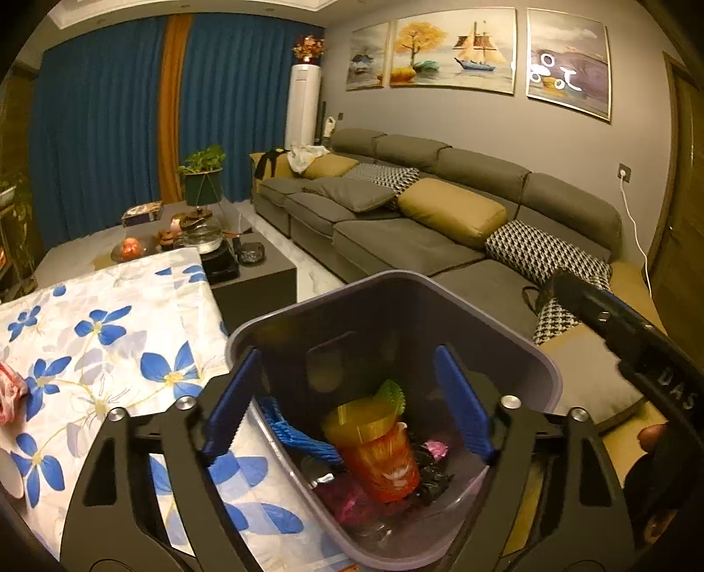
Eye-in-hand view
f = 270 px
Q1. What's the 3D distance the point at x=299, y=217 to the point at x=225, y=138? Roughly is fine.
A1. I get 6 ft.

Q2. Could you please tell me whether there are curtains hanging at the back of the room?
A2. Yes, there are.

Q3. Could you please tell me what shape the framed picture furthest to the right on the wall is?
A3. Roughly rectangular.

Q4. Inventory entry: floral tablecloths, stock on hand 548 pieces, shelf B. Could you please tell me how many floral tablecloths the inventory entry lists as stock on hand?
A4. The entry lists 548 pieces in stock.

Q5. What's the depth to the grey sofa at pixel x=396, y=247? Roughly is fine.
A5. Approximately 4 ft.

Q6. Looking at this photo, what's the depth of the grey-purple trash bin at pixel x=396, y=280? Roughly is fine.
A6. The grey-purple trash bin at pixel x=396, y=280 sits about 1 ft away.

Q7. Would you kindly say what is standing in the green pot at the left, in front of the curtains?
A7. It is a leafy green plant.

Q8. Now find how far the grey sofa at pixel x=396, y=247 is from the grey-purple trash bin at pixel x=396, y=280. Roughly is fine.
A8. My estimate is 3 ft.

